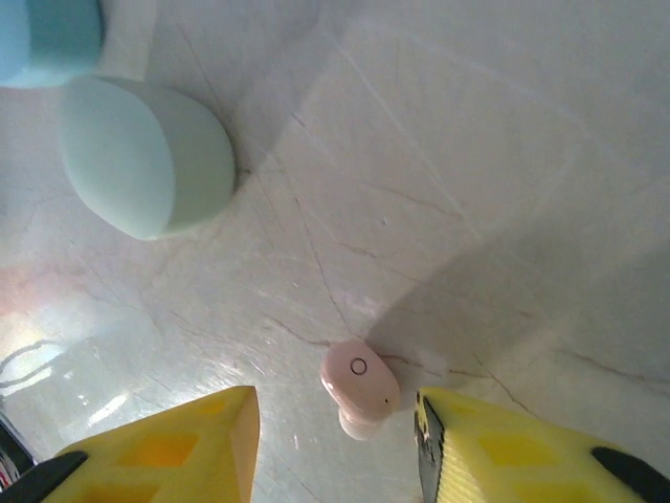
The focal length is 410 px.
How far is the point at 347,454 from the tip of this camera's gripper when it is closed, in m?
0.041

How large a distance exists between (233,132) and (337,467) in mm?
107

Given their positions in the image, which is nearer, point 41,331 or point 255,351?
point 255,351

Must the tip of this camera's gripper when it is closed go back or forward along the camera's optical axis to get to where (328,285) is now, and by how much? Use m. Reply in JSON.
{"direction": "forward", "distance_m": 0.019}

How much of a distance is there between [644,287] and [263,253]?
3.59 inches

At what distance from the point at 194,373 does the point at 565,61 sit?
0.511ft

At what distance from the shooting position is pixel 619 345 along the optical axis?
7.5 centimetres

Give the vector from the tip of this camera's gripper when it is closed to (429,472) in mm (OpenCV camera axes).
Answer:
(18, 8, -12)

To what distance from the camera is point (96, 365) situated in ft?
0.723

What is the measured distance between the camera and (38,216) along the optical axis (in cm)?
21.4

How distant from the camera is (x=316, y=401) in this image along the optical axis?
0.413 feet

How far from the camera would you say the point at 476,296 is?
88 millimetres

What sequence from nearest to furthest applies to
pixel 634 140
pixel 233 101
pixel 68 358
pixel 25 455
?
1. pixel 634 140
2. pixel 233 101
3. pixel 68 358
4. pixel 25 455

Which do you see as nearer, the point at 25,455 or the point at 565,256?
the point at 565,256

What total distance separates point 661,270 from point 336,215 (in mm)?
66

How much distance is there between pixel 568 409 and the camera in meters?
0.083

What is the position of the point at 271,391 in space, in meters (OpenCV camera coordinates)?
(-0.020, 0.046, 0.138)

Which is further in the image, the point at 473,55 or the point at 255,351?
the point at 255,351

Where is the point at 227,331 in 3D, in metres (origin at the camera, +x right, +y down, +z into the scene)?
(-0.036, 0.027, 0.143)

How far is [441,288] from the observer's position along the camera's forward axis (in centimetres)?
9.3

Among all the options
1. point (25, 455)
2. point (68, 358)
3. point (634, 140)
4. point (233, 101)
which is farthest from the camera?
point (25, 455)

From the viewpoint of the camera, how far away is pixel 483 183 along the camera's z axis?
8.2 cm

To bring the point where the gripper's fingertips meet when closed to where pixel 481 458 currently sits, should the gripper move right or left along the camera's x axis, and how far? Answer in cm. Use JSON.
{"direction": "right", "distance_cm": 2.1}

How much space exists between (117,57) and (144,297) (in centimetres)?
9.1

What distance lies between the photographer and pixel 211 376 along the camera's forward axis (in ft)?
0.513

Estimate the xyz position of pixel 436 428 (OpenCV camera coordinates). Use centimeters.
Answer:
(1.9, 3.2, 7.5)

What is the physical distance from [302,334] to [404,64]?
7.7 cm
